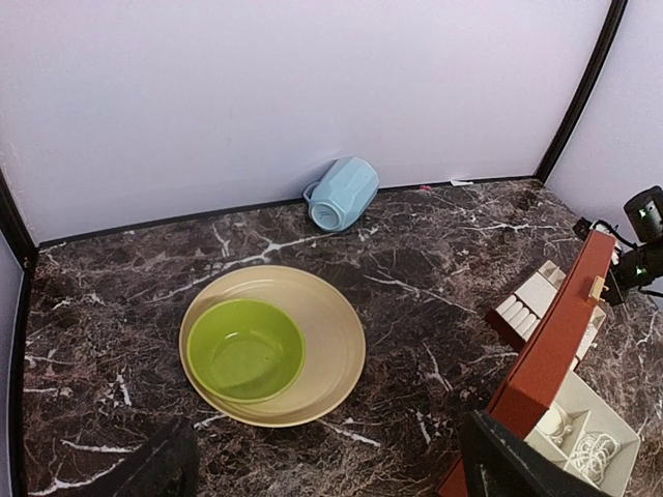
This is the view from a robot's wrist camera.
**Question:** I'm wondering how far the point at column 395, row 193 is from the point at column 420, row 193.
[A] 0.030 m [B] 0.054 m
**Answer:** B

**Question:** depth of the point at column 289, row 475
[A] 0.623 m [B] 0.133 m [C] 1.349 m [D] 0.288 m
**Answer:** D

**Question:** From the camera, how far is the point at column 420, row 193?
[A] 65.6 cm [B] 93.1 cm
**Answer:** A

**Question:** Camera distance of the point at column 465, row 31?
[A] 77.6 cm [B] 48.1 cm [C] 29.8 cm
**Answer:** B

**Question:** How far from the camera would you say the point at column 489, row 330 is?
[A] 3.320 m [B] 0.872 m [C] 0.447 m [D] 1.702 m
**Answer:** C

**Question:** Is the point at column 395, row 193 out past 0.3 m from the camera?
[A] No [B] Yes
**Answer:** B

